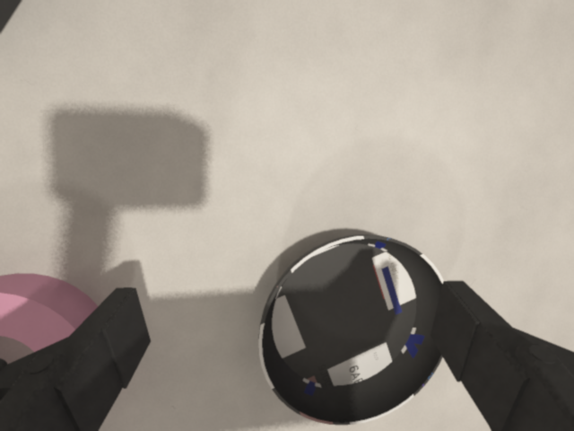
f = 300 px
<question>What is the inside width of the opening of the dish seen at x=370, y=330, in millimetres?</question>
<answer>88</answer>
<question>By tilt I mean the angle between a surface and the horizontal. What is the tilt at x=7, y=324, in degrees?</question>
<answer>0</answer>
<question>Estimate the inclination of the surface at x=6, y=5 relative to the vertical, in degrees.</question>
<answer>0</answer>
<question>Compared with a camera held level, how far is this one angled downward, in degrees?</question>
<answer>76</answer>
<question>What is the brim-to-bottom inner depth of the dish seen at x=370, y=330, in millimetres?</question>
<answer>16</answer>
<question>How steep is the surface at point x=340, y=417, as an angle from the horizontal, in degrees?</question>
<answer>83</answer>
